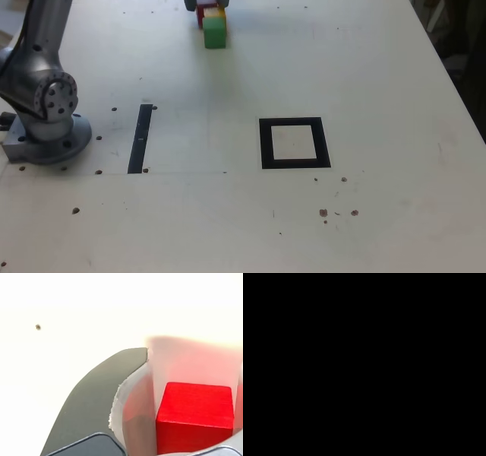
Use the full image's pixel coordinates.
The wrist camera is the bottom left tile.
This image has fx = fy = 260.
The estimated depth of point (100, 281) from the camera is 15.4 cm.
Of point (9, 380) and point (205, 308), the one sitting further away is point (9, 380).
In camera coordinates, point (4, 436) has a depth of 25.3 cm.
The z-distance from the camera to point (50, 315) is 17.6 cm.
